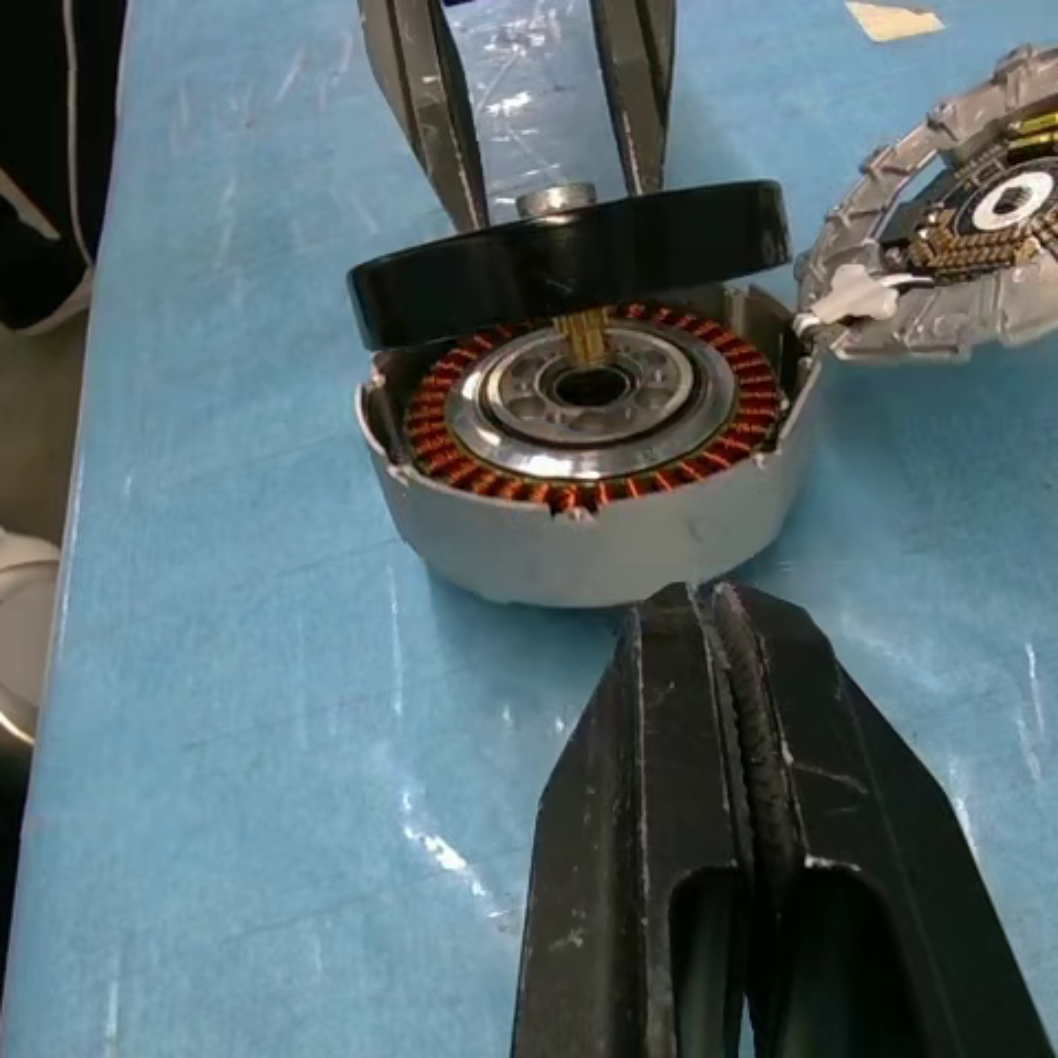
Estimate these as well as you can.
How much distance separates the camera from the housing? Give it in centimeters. Around 15.8 cm
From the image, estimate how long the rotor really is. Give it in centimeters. Around 7.1 cm
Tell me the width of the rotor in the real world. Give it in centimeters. Around 1.3 cm
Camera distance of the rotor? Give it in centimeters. Around 12.4 cm
